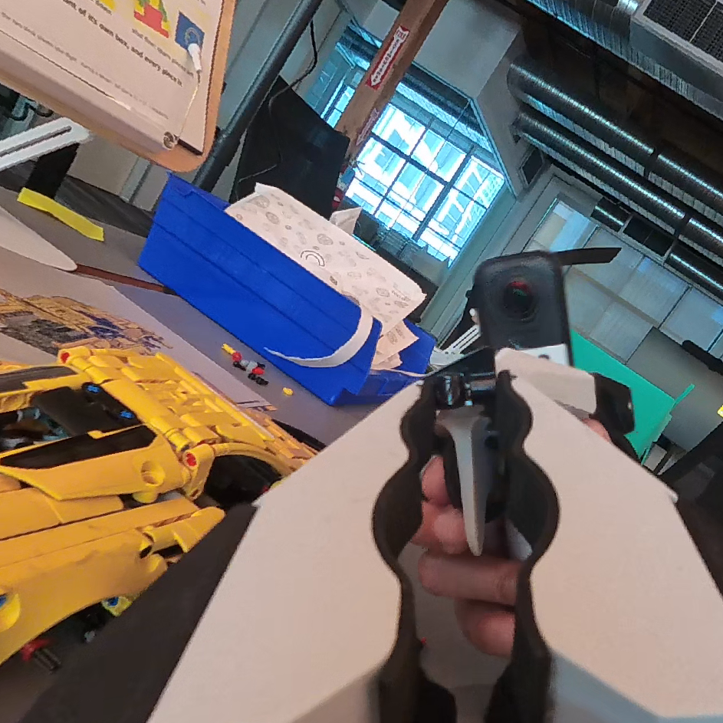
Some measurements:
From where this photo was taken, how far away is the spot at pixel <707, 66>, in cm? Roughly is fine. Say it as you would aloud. Three hundred twenty centimetres.
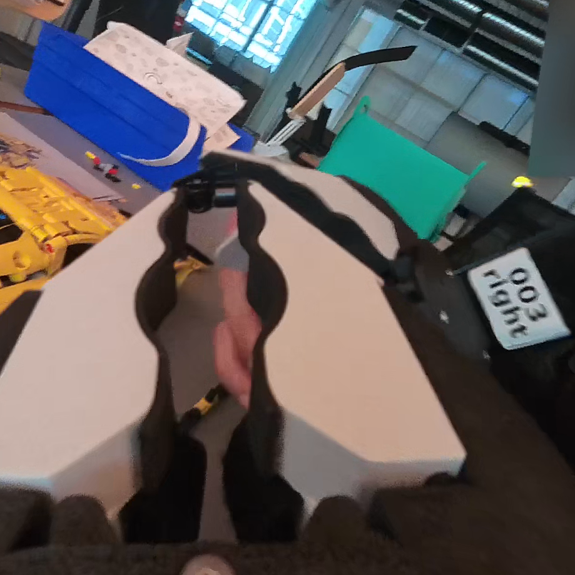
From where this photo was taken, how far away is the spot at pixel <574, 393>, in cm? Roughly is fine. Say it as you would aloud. Thirty-four centimetres.
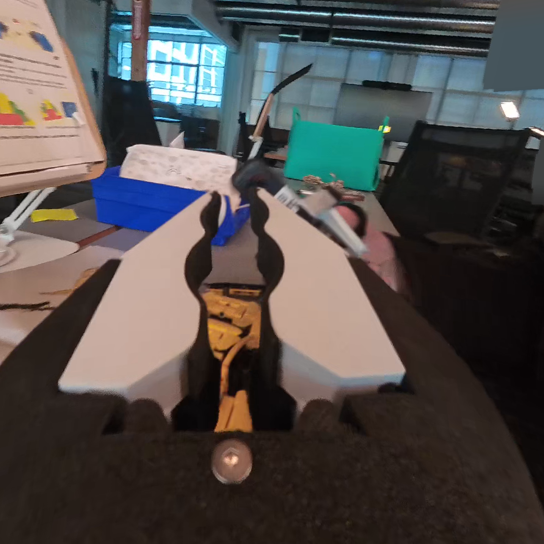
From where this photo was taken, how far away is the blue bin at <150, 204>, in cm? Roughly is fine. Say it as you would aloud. Sixty-one centimetres.
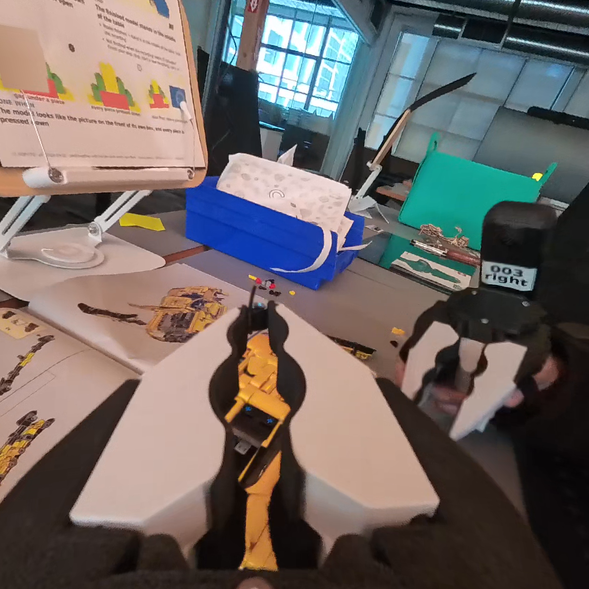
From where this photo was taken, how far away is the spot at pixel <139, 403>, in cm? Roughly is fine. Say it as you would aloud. Eight centimetres.
